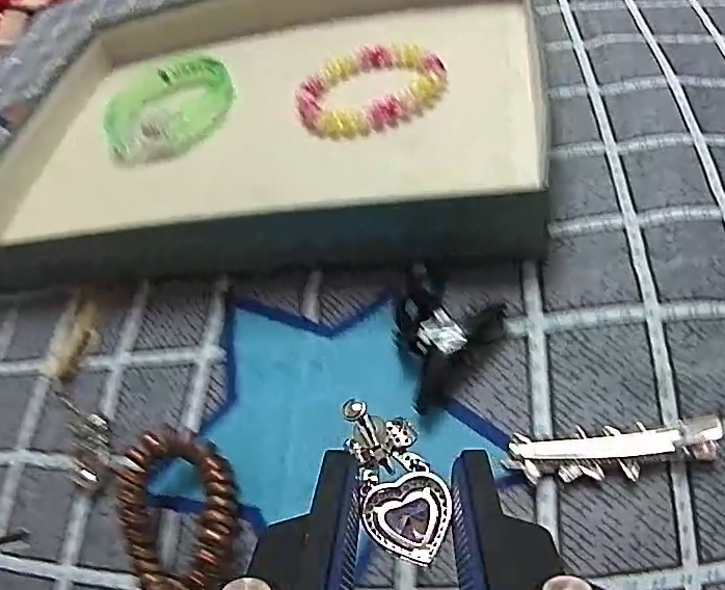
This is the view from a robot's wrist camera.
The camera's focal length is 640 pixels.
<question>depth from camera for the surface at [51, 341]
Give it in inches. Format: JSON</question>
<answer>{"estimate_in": 10.1}</answer>
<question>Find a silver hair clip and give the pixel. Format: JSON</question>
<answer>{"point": [615, 444]}</answer>
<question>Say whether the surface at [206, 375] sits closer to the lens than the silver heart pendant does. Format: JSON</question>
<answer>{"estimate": false}</answer>
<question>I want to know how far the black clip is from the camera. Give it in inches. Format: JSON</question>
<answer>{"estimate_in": 7.7}</answer>
